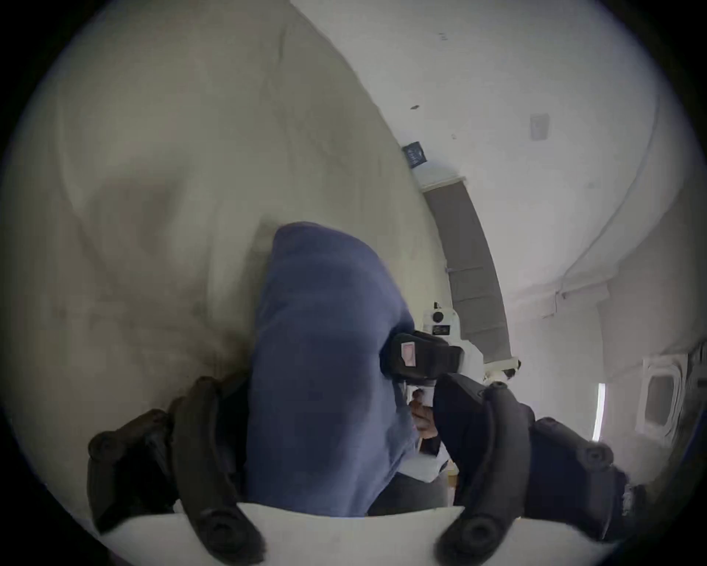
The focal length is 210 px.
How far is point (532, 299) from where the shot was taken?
13.028 feet

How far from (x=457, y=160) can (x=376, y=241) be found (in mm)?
1294

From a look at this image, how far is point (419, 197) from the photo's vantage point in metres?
1.000

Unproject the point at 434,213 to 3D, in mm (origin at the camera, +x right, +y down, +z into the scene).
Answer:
(498, -437, 1190)

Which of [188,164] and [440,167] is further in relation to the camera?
[440,167]

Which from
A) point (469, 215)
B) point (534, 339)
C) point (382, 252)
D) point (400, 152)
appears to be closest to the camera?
point (382, 252)

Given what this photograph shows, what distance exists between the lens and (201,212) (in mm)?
76

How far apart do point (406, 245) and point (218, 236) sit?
0.400 meters

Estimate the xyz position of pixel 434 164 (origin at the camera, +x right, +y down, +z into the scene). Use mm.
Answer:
(525, -784, 1160)

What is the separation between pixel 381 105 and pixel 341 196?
39.87 inches

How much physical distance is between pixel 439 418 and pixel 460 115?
1342 mm

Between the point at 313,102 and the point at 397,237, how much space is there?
0.270 meters

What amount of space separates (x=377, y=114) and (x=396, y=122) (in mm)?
294

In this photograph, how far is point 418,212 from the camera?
2.530 ft

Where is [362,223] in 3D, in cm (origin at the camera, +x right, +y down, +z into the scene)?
(1.1, -7.3, 24.4)

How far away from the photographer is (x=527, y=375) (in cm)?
352.9

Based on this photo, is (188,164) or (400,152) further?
(400,152)

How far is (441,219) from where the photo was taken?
1.159m

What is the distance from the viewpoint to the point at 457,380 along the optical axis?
0.080 m

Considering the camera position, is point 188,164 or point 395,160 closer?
point 188,164

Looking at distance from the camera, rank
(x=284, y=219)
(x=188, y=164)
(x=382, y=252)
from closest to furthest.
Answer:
(x=188, y=164), (x=284, y=219), (x=382, y=252)

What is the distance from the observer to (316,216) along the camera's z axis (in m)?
0.160

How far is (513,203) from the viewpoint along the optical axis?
1.409 metres
